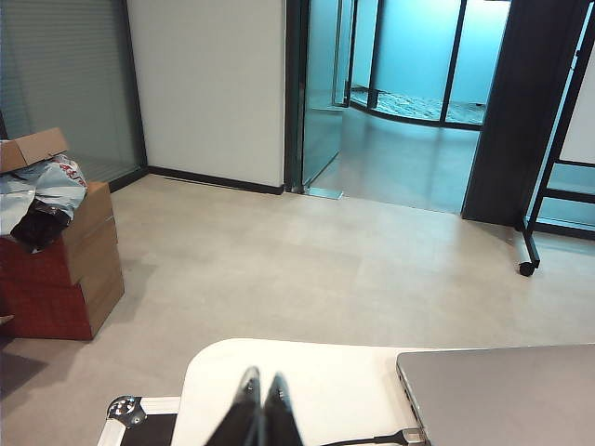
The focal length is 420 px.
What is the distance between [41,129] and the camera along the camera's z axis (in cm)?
204.0

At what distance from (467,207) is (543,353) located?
6.724 ft

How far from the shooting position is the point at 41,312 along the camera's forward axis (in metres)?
1.349

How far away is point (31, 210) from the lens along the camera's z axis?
43.90 inches

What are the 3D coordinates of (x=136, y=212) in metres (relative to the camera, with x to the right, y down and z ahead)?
(-0.917, -0.065, 2.294)

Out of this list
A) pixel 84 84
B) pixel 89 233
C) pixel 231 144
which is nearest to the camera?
pixel 89 233

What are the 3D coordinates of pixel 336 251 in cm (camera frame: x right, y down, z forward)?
(14.5, 12.8, 199.0)

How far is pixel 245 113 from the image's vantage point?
8.010 feet

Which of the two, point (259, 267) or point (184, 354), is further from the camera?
point (259, 267)

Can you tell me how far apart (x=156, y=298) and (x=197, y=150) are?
50.46 inches

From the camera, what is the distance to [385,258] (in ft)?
6.406

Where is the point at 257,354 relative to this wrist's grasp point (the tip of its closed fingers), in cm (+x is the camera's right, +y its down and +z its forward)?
(-4.0, 9.6, 34.0)

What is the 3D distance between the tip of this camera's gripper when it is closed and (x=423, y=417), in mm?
304

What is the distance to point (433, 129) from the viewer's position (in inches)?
152.64

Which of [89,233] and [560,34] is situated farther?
[560,34]

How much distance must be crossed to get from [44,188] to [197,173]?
61.72 inches

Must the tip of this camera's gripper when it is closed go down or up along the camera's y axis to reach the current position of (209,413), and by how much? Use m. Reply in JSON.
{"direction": "down", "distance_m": 0.127}

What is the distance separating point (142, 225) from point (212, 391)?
192.4 cm

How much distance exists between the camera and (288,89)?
2.341 m

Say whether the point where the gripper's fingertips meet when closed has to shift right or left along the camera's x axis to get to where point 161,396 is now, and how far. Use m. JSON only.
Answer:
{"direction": "left", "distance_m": 0.401}

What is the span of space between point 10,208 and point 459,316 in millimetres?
1481

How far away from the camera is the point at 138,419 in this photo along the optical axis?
576 millimetres

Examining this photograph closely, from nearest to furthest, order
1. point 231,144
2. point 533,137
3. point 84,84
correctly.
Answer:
point 533,137 < point 84,84 < point 231,144

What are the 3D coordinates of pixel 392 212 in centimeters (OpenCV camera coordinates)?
(50.1, -6.8, 241.8)

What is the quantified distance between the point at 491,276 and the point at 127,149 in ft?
7.172

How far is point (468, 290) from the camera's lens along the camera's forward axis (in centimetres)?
174.8
